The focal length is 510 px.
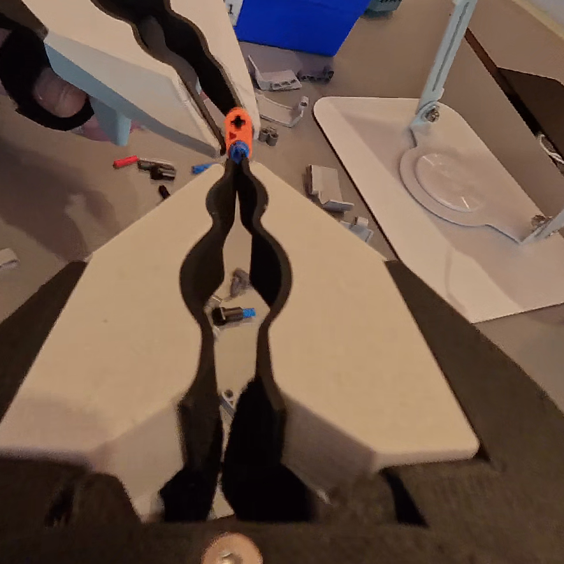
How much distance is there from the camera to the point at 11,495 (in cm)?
6.0

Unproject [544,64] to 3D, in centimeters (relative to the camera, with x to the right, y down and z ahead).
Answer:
(33.6, -28.5, 66.1)

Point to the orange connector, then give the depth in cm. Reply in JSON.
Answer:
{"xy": [238, 123], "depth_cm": 14.9}

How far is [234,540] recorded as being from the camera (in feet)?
0.183

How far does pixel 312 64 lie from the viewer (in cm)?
47.5

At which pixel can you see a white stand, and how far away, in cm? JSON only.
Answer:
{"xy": [454, 197], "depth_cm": 41.0}

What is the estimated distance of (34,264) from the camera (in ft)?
0.871

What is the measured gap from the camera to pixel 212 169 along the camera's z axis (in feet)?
0.395

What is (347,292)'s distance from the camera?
0.295ft

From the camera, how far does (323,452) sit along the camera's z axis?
0.240 feet

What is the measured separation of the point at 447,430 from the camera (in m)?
0.072

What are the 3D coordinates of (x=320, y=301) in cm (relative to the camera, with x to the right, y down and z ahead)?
(0.6, 0.3, 8.8)

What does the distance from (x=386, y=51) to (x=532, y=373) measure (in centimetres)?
36.1

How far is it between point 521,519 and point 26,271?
0.258 meters
